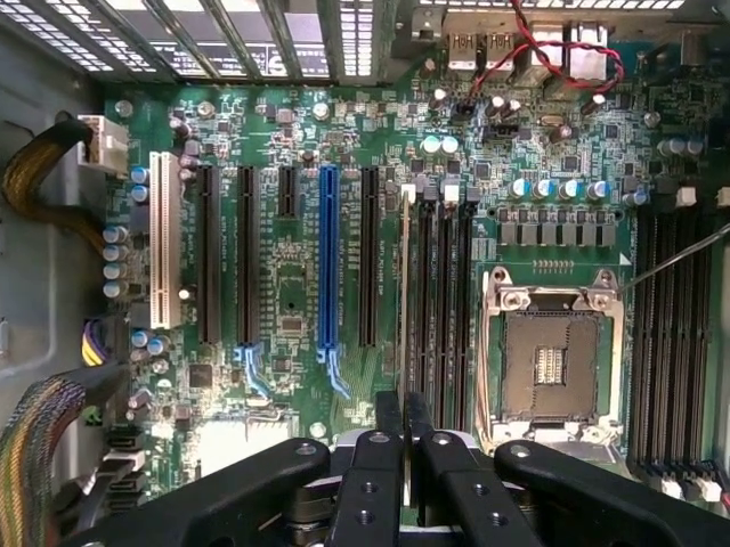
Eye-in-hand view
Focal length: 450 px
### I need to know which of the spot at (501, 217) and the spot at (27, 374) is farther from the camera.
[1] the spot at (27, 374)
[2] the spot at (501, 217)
2

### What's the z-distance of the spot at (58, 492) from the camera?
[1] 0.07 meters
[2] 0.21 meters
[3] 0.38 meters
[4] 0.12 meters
2

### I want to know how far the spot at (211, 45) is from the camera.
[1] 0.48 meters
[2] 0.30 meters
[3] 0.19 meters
3

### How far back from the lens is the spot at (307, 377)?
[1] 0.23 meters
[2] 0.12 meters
1

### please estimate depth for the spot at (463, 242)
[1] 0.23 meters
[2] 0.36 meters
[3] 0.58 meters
1

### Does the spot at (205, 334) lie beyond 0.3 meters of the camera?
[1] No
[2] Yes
1

